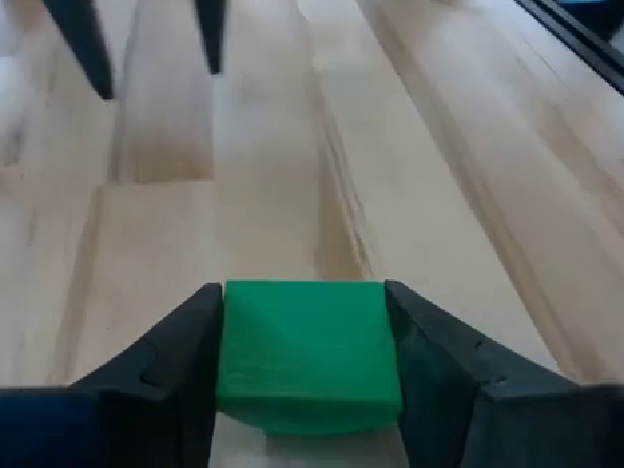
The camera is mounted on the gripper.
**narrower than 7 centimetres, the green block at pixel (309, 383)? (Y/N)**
Y.

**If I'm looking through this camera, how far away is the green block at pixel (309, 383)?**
About 8.6 centimetres.

